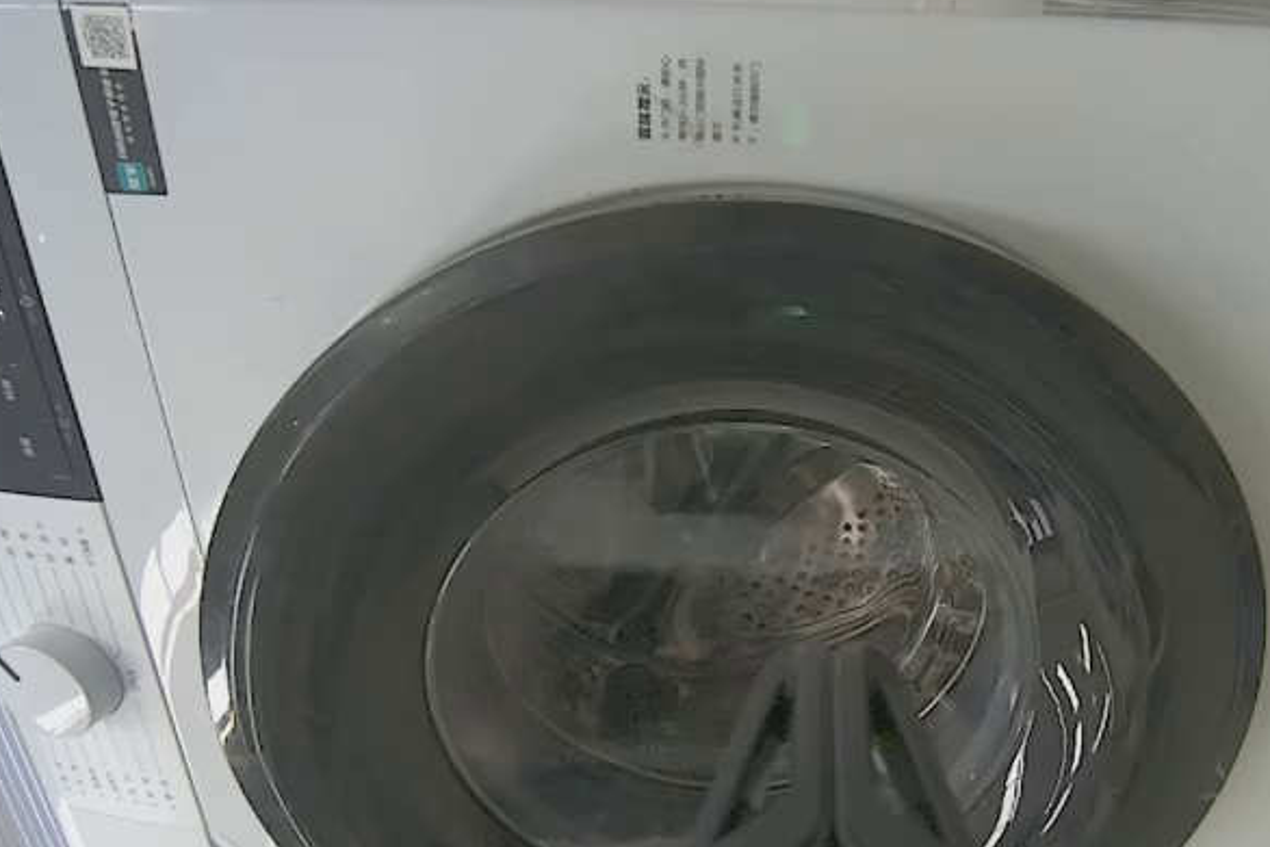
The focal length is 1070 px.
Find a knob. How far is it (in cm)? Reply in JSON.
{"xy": [53, 672], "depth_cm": 48.0}
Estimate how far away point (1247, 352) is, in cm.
44.1
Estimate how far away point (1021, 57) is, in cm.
38.1
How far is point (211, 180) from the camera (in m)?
0.385
